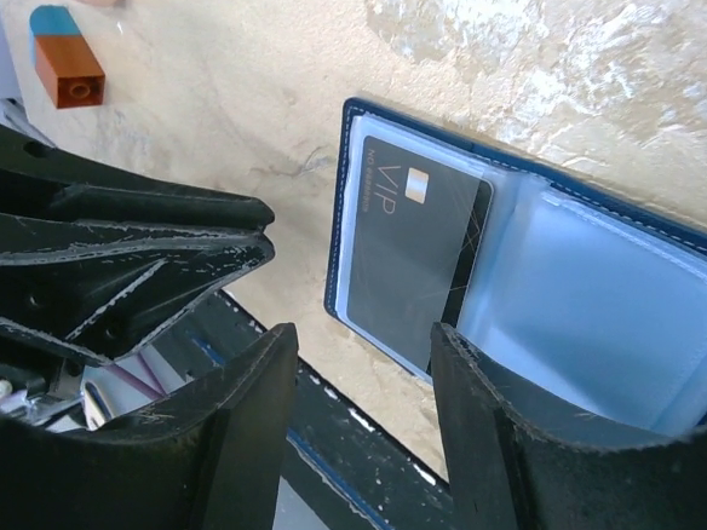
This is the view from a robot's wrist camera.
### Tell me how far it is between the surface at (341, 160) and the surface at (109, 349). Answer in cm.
Around 11.5 cm.

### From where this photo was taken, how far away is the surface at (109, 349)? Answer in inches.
I'd say 7.2 in.

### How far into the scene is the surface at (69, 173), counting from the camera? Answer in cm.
It's about 16.2 cm away.

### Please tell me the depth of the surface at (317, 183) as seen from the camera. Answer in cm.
I'd estimate 21.6 cm.

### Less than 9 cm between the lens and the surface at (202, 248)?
no

